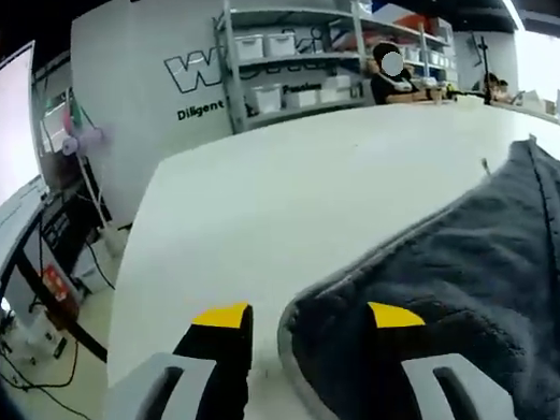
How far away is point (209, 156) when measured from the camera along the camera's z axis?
67.5 cm

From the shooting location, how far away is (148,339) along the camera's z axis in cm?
14.6

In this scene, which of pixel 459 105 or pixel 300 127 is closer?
pixel 300 127

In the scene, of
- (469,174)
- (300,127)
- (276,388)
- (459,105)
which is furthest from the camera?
(459,105)

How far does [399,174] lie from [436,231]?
16.7cm

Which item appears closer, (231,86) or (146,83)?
(146,83)

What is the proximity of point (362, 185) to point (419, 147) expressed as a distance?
0.23 meters

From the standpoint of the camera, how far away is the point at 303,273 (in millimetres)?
187

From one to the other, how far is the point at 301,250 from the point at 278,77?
280.2cm

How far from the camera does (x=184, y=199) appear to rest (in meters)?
0.40

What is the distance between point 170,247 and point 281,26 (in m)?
3.00

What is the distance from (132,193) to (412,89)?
2871mm

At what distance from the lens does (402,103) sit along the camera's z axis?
3.975 ft

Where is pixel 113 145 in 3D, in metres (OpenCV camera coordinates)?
(-1.773, -0.649, 1.853)

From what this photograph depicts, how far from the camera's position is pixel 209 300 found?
0.18 meters

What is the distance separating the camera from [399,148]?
414 mm

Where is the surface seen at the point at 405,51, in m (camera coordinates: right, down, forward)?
(1.757, -2.337, 2.343)

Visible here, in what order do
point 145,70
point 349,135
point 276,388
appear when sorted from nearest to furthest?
point 276,388 → point 349,135 → point 145,70

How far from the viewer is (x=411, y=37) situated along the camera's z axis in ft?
8.08

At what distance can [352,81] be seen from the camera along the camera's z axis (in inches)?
88.12

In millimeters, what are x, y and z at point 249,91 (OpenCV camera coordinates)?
(-379, -1360, 2385)

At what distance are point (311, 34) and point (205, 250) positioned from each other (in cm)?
321.1

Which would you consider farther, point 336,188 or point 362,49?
point 362,49
